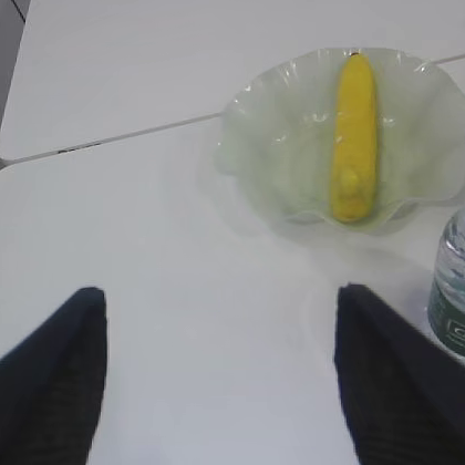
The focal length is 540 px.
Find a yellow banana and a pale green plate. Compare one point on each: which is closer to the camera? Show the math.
Yellow banana: pixel (353, 177), depth ≈ 38.2 cm
Pale green plate: pixel (277, 126), depth ≈ 53.2 cm
Compare the depths: 38.2 < 53.2
Answer: yellow banana
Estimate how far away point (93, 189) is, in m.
0.560
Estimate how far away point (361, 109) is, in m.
0.485
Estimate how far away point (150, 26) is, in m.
0.736
